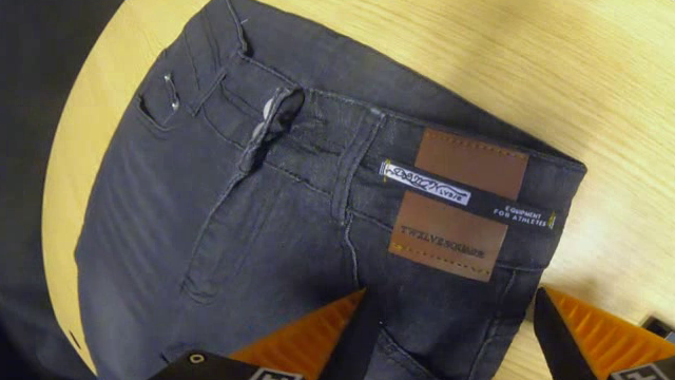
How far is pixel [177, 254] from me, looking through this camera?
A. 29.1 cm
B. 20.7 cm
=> B. 20.7 cm
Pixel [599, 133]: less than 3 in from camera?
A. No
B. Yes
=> A. No
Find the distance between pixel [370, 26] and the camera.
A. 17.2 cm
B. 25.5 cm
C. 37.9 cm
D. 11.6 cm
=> A. 17.2 cm
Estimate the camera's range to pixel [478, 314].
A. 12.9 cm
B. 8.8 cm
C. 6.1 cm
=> A. 12.9 cm
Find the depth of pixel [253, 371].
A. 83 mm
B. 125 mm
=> A. 83 mm
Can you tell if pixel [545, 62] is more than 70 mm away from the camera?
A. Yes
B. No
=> A. Yes
